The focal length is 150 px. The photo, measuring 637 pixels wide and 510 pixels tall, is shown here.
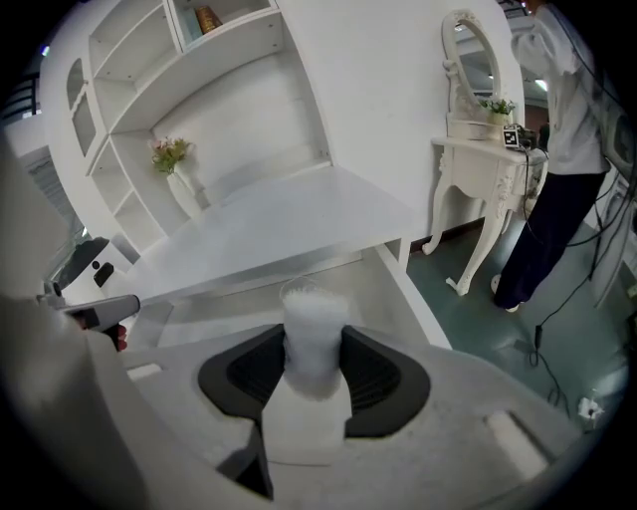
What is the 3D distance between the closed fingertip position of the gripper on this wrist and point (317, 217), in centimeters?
12.9

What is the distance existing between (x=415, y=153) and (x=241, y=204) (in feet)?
2.781

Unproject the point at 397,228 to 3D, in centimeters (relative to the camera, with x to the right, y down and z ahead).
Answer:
(7.7, -2.4, 13.3)

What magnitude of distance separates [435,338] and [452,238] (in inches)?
56.18

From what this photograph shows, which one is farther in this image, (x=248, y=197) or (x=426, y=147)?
(x=426, y=147)

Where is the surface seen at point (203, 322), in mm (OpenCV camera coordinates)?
(-252, 153, 272)

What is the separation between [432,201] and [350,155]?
2.055 feet

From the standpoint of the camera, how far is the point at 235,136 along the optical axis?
0.495 metres

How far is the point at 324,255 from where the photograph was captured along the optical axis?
0.476 ft

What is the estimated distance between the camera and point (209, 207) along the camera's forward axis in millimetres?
595

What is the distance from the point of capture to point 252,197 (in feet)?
1.314

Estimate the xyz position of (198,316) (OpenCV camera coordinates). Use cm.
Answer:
(-27.9, 14.8, 28.8)

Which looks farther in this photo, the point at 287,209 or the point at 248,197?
the point at 248,197

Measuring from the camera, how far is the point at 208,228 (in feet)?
1.062

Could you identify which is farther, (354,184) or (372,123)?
(372,123)

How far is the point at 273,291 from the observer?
0.287 m

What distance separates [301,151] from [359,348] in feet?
2.301

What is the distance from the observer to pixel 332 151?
0.394 metres

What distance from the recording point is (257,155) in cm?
55.9

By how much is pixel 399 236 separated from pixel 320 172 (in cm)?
32.9

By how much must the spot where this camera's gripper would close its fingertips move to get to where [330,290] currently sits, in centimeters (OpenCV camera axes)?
(3.1, 1.0, 14.7)

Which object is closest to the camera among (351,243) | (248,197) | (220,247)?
(351,243)

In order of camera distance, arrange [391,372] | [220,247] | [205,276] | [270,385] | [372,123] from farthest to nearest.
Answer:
1. [372,123]
2. [220,247]
3. [205,276]
4. [270,385]
5. [391,372]

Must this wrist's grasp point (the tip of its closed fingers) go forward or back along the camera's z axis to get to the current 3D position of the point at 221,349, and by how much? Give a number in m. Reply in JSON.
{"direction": "back", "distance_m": 0.045}

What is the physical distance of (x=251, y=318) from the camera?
25.4 centimetres

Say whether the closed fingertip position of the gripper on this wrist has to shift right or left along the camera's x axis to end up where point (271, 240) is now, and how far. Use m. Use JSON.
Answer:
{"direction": "left", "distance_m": 0.049}

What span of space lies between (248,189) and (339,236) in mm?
482
